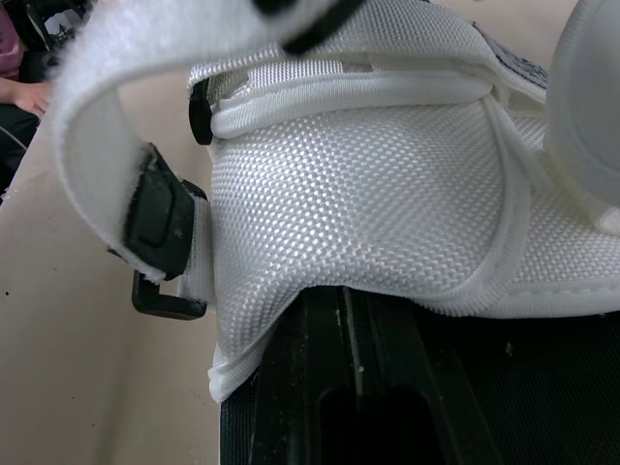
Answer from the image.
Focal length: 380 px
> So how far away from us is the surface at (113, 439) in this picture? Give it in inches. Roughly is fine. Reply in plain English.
From where the picture was taken, the surface at (113, 439) is about 4 inches away.
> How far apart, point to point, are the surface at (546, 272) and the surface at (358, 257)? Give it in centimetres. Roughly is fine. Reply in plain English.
From the surface at (546, 272) to the surface at (358, 257) it is 4 centimetres.
